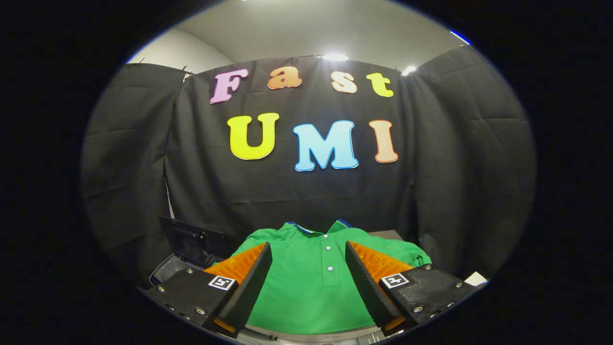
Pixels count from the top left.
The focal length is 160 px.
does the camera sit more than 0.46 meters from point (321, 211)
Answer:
Yep.
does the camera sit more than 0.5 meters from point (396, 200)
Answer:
Yep.
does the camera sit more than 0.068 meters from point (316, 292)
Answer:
Yep.
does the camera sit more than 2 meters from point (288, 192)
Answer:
Nope.
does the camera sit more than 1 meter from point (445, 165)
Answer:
Nope.
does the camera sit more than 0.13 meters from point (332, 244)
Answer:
Yep.
